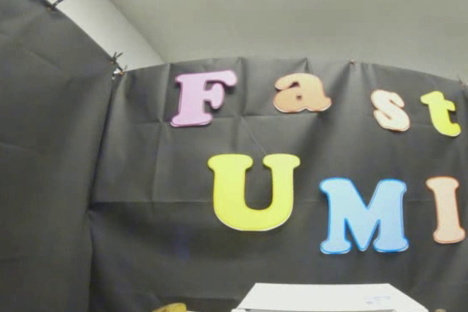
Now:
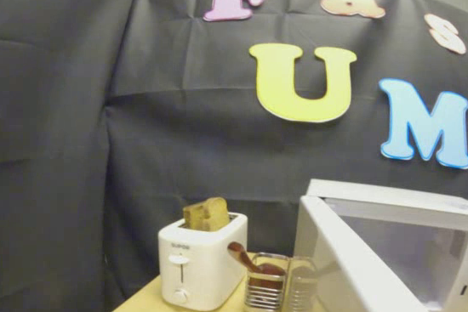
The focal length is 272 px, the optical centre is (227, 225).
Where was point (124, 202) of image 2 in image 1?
[106, 293]
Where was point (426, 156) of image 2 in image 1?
[363, 246]
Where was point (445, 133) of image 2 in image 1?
[382, 222]
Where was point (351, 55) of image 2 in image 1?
[295, 160]
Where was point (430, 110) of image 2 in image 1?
[367, 202]
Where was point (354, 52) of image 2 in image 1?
[298, 155]
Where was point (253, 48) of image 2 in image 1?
[211, 160]
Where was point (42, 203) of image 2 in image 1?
[39, 293]
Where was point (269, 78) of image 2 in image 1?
[223, 192]
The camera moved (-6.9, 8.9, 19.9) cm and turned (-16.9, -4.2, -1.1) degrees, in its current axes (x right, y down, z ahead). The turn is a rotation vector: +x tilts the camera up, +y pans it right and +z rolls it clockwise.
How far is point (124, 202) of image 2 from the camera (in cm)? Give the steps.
Match in image 1: (106, 293)
Lens distortion: too large to triangulate
Depth ≈ 90.5 cm
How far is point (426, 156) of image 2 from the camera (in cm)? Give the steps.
Match in image 1: (363, 246)
Lens distortion: too large to triangulate
Depth ≈ 71.1 cm
